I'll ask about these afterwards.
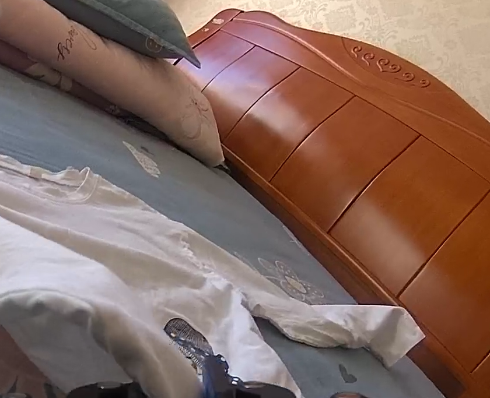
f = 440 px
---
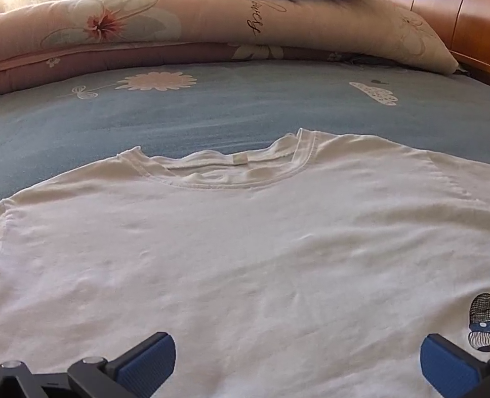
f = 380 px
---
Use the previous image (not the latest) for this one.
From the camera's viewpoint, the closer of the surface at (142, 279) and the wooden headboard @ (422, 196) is the surface at (142, 279).
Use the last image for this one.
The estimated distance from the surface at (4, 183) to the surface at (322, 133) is 349 millimetres.
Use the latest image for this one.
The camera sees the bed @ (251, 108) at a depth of 518 millimetres.
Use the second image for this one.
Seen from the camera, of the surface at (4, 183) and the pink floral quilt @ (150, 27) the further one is the pink floral quilt @ (150, 27).
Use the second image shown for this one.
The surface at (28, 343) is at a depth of 176 millimetres.
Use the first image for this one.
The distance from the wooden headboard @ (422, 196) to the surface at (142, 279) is 882 millimetres.
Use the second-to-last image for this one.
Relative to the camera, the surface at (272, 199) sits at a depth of 1253 millimetres.
